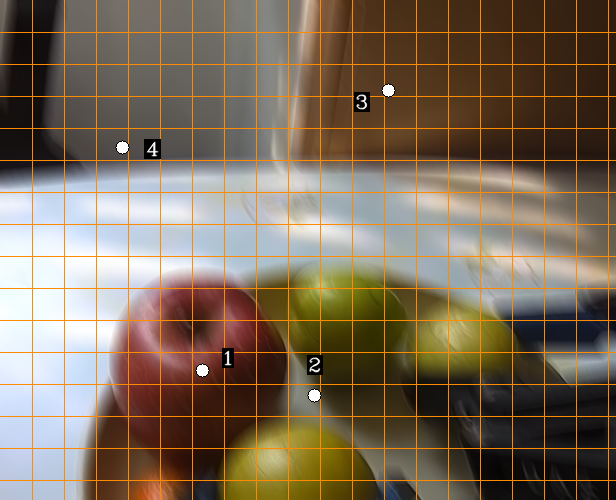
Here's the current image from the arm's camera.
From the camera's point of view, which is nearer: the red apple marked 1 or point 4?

the red apple marked 1

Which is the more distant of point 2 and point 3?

point 3

